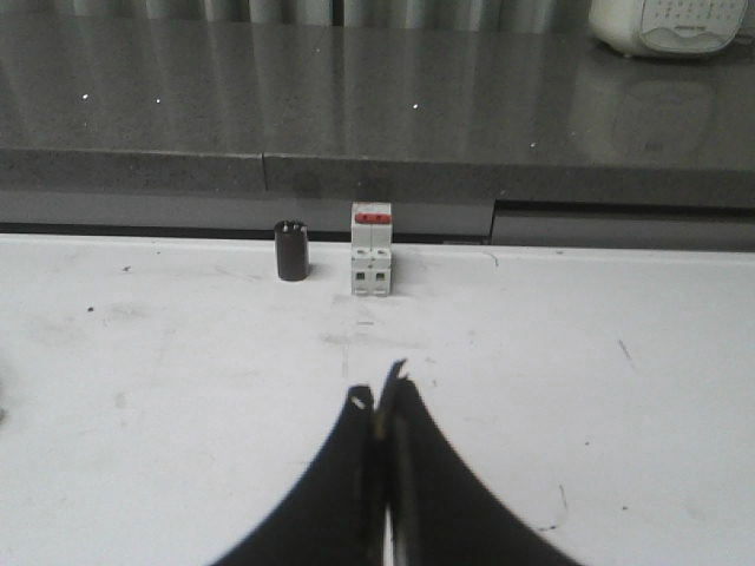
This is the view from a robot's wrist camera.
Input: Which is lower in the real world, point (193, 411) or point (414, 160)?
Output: Point (193, 411).
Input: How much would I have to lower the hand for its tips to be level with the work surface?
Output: 21 cm.
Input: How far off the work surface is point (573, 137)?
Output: 9 cm.
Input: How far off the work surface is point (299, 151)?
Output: 9 cm.
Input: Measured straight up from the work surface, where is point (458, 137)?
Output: 9 cm.
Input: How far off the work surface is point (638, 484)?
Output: 0 cm.
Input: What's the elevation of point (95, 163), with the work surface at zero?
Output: 8 cm.
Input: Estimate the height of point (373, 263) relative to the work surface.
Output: 4 cm.
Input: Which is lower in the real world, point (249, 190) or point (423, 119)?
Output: Point (249, 190).
